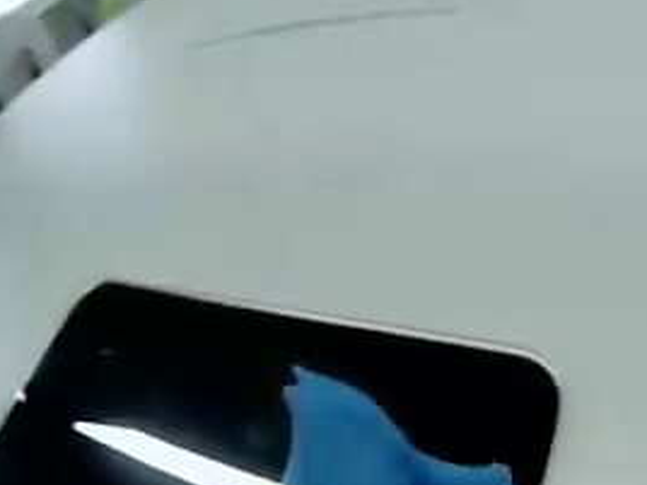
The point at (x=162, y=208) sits 29 cm from the camera.
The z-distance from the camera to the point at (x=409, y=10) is 41 cm.
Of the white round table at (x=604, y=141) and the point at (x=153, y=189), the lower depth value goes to the white round table at (x=604, y=141).
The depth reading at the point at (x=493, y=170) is 22 cm.
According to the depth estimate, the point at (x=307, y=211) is 24 cm from the camera.
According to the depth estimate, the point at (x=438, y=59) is 32 cm from the camera.
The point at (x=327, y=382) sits 13 cm from the camera.
